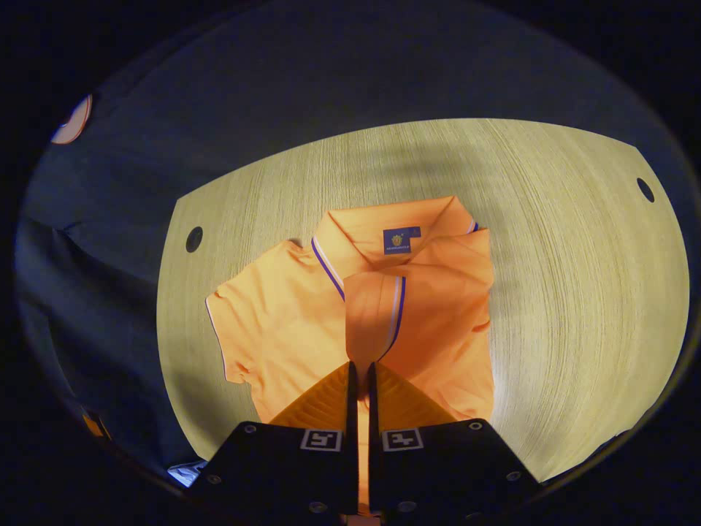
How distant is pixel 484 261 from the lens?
201 mm

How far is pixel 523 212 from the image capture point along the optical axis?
208 millimetres

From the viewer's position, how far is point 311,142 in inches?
13.02

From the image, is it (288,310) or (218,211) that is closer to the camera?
(288,310)

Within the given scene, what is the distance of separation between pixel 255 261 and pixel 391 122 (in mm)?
297

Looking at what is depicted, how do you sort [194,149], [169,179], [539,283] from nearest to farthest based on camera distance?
[539,283]
[194,149]
[169,179]

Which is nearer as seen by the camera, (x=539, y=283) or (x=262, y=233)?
(x=539, y=283)

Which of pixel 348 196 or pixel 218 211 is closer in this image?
pixel 348 196

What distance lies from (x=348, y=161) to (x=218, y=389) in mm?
454

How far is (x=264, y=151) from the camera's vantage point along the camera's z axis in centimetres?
34.0

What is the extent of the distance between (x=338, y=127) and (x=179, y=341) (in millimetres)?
512

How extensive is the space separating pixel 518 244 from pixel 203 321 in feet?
1.51

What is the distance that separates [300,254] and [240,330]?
5.74 inches

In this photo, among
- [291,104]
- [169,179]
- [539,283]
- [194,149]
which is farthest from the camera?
[169,179]

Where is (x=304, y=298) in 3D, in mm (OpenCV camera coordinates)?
(-53, 46, 262)

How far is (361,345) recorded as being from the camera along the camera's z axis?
0.453 feet

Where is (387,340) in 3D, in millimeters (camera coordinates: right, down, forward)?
(23, 54, 138)

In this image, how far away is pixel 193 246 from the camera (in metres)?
0.37

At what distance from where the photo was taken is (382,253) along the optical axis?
0.25 meters

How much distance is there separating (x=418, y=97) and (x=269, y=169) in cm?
26.2

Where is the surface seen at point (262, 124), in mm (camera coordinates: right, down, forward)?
(-128, -226, 266)

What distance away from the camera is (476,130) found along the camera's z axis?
0.812ft

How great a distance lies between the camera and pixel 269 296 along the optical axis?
0.912ft
